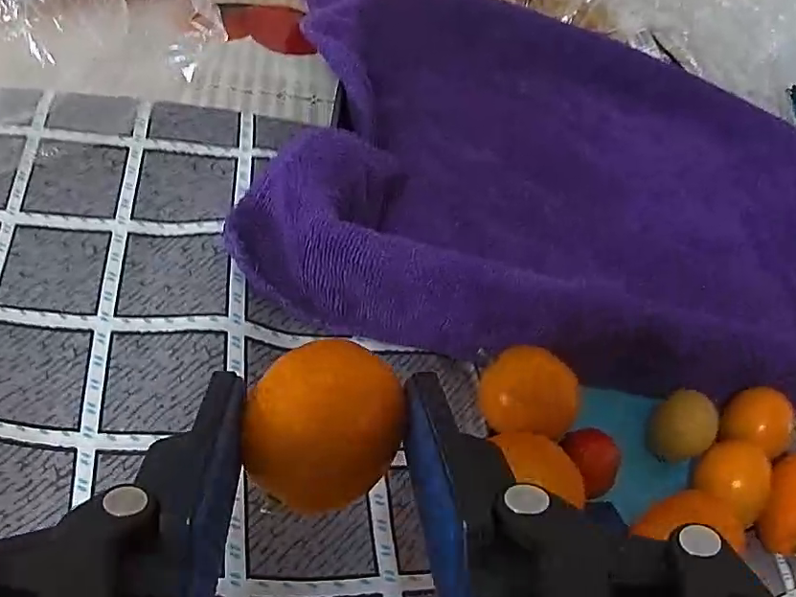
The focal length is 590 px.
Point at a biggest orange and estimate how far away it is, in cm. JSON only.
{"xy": [324, 423], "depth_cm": 10.1}
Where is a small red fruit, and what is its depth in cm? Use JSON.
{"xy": [596, 453], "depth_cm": 15.8}
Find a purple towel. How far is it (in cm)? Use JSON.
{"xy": [526, 181], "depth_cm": 25.4}
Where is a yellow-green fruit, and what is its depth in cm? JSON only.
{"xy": [686, 423], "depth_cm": 16.9}
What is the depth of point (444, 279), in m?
0.173
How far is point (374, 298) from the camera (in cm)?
18.2
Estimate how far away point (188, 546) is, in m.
0.071
